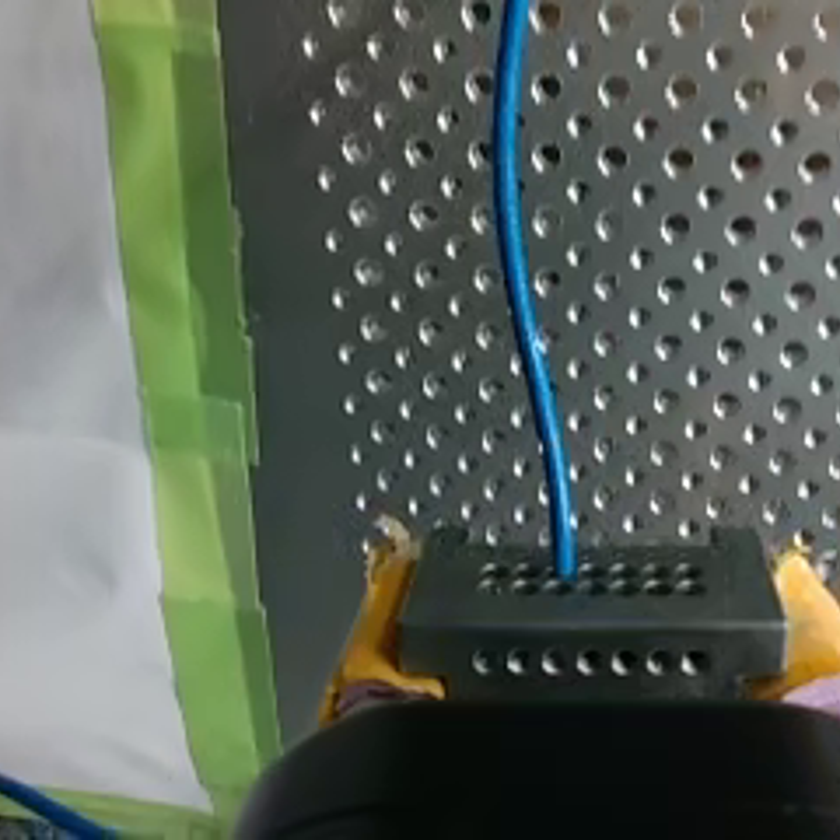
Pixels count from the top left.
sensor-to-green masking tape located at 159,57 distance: 324 mm
